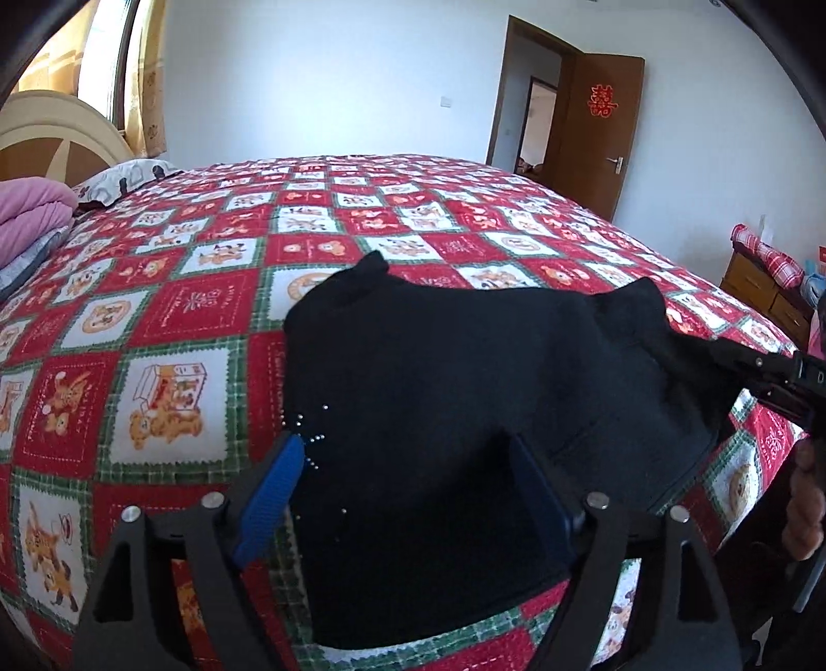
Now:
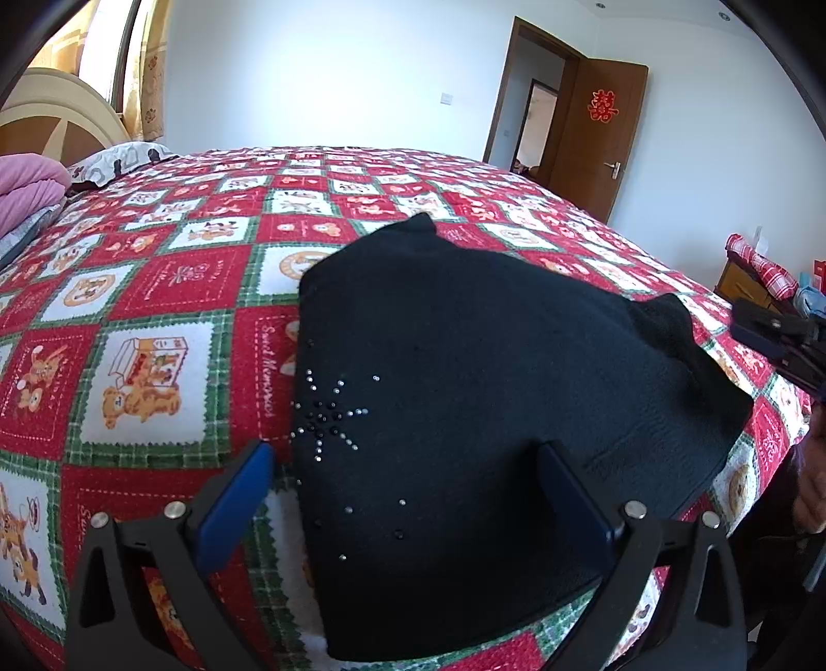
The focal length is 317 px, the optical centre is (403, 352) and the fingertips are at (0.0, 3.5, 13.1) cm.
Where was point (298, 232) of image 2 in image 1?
[304, 252]
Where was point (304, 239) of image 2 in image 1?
[310, 261]
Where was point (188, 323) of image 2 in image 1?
[205, 350]
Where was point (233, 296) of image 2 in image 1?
[245, 322]
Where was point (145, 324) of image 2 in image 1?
[164, 351]
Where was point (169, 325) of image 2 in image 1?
[187, 352]
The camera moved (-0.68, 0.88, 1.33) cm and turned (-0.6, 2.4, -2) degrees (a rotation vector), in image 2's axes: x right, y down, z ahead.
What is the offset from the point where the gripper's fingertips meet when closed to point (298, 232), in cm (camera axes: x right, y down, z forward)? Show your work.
Match in image 1: (304, 252)
Lens distortion: too large to triangulate
Estimated depth ≈ 26.9 cm
Right of the camera ≈ -9.8 cm
Down from the camera ≈ -11.2 cm
Offset = (right, down, depth) - fingertips = (-9.8, -11.2, 26.9) - (0.0, 3.5, 13.1) = (-9.8, -14.7, 13.8) cm
Would closing now pinch that exact spot? no
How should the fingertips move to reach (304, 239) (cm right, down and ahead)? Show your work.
Match in image 1: (310, 261)
Lens distortion: too large to triangulate
Estimated depth ≈ 25.4 cm
Right of the camera ≈ -8.6 cm
Down from the camera ≈ -9.8 cm
Offset = (right, down, depth) - fingertips = (-8.6, -9.8, 25.4) - (0.0, 3.5, 13.1) = (-8.6, -13.3, 12.3) cm
Would closing now pinch that exact spot? no
